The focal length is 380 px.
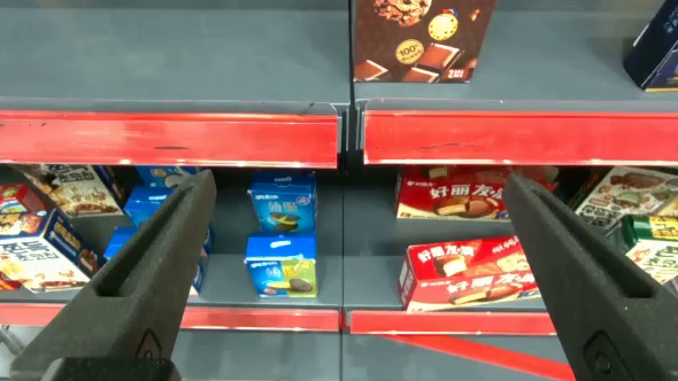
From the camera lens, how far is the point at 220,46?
0.311 m

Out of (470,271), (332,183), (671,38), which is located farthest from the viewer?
(332,183)

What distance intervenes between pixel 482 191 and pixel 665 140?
35.6 centimetres

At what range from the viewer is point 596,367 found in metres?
0.079

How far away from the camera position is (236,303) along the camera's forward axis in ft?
1.941

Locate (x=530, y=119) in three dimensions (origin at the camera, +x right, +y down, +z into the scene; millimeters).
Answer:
(137, -51, 270)

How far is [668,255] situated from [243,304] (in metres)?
0.615

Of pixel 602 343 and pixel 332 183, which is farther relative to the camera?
pixel 332 183

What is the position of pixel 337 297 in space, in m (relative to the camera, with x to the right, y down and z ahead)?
(-0.003, 0.174, 0.604)

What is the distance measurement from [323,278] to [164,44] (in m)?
0.431

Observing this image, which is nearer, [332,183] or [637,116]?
[637,116]

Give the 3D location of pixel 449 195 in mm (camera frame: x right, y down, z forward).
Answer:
(189, 9, 642)

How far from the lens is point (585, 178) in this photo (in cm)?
62.8

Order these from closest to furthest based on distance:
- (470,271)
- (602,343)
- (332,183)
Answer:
1. (602,343)
2. (470,271)
3. (332,183)

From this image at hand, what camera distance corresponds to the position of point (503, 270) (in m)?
0.514

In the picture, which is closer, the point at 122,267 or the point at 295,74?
the point at 122,267

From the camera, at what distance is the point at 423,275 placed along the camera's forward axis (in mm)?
511

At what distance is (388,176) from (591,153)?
18.63 inches

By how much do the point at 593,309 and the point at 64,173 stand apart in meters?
0.737

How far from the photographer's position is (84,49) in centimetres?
30.0

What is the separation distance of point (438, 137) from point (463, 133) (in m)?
0.018

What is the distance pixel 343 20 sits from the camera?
0.338 metres

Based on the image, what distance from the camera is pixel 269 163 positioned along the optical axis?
0.290m
